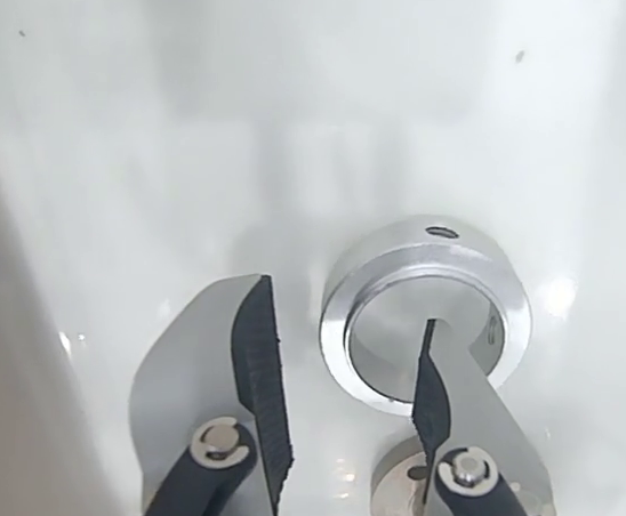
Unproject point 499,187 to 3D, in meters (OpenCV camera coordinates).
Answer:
(0.042, -0.016, 0.125)

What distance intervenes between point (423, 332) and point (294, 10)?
0.08 m

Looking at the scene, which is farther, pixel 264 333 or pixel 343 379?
pixel 343 379

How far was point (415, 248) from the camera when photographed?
0.12 metres

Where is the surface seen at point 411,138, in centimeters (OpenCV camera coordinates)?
(2.2, -2.6, 12.2)

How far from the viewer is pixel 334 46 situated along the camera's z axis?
11.6 cm

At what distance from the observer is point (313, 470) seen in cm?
16.4

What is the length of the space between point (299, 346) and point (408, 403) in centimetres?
3.2

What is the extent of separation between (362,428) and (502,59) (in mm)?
102

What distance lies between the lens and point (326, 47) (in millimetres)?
116

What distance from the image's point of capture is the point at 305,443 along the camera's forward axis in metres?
0.16

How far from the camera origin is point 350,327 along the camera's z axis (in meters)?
0.13

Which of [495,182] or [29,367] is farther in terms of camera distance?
[29,367]

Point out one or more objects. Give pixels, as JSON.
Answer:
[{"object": "silver metal ring", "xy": [433, 261]}]

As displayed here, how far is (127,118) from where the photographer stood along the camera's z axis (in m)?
0.12

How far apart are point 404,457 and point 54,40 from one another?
13.4cm

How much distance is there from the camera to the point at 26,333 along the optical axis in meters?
0.14

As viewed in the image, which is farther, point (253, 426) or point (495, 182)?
point (495, 182)
